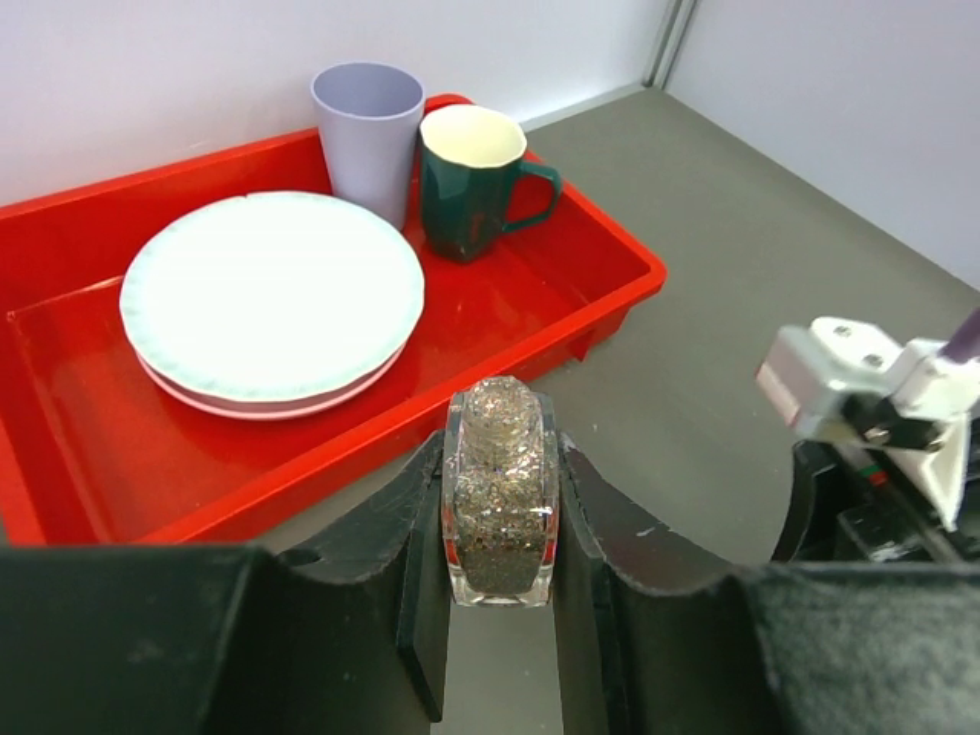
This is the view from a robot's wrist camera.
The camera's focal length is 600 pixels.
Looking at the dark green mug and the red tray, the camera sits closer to the red tray.
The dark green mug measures 3.8 inches across.
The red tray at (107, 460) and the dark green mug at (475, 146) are 13.7 inches apart.
